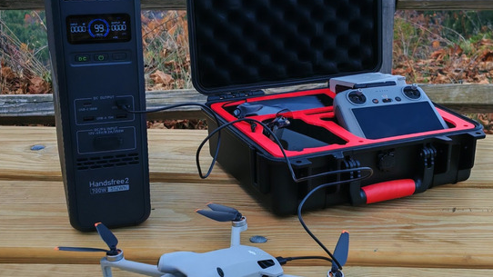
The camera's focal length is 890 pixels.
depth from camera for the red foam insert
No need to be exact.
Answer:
Looking through the camera, the red foam insert is about 1.2 m away.
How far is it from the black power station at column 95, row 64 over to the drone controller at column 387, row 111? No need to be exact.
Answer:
Measured point to point, the black power station at column 95, row 64 and the drone controller at column 387, row 111 are 0.4 m apart.
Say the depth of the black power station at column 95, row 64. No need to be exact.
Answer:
The range from the camera to the black power station at column 95, row 64 is 1.0 m.
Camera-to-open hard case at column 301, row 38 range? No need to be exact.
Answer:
From where the picture was taken, the open hard case at column 301, row 38 is about 1.4 m away.
